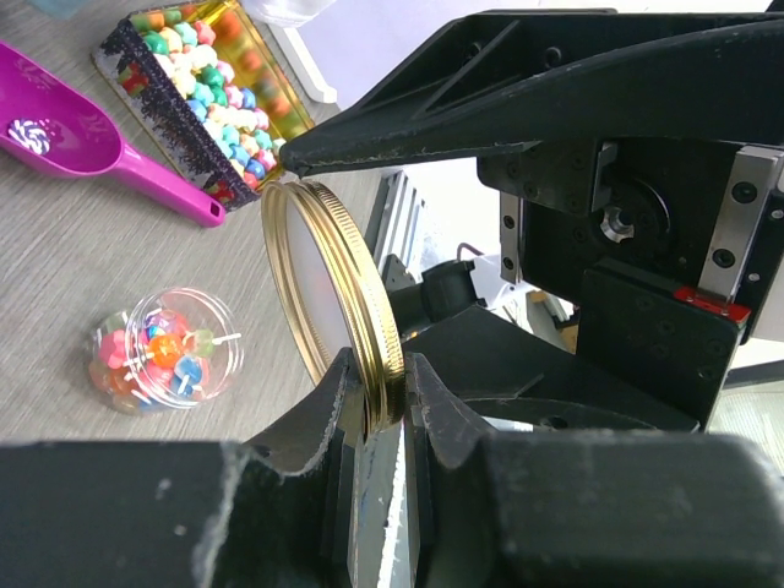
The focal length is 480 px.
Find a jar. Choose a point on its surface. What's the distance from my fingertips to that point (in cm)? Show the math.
Where the fingertips would meet: pixel (382, 355), depth ≈ 14.9 cm
Jar: pixel (167, 354), depth ≈ 32.3 cm
Ahead = object depth − fingertip depth = 32.3 − 14.9 = 17.4 cm
Right of the fingertips ≈ -14.9 cm
Down from the fingertips ≈ 2.1 cm
Total distance = √(ahead² + right² + down²) = √(17.4² + (-14.9)² + 2.1²) = 23.0 cm
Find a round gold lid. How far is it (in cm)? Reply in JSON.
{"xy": [314, 284], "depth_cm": 16.1}
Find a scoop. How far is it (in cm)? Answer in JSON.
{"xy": [53, 129], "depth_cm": 32.7}
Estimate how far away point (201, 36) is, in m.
0.481
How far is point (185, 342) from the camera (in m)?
0.341
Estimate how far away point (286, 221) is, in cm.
15.4
